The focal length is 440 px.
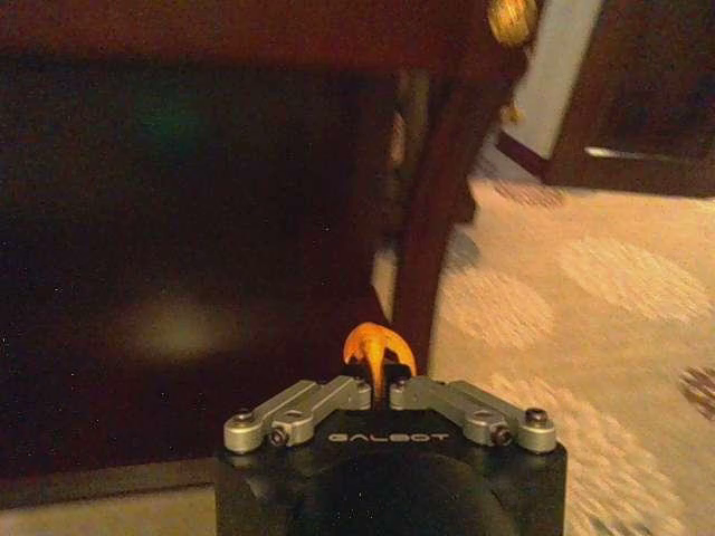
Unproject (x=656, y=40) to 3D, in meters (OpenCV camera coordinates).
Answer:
(1.043, -0.795, 1.518)

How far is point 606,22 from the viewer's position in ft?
4.895

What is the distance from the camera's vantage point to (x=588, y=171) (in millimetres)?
1757

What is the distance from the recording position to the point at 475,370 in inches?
34.62

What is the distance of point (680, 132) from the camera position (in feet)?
5.560

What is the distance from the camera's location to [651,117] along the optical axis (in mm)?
1665

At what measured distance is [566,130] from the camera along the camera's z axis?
1.679m

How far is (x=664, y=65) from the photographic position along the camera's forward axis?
1.562 m

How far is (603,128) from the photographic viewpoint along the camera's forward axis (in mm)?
1684

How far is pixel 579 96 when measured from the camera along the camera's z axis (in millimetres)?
1626
